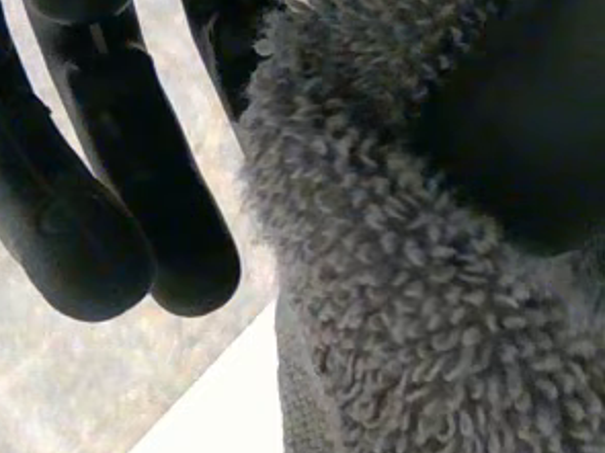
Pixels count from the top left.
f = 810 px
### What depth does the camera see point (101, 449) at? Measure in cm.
Approximately 69.5 cm.

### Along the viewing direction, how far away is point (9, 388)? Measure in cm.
Approximately 67.7 cm.

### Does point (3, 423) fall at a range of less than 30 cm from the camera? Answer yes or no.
No.

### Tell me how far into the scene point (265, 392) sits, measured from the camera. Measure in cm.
Approximately 60.1 cm.

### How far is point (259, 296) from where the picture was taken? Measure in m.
Approximately 0.727 m.

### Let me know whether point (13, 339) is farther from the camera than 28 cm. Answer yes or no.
Yes.

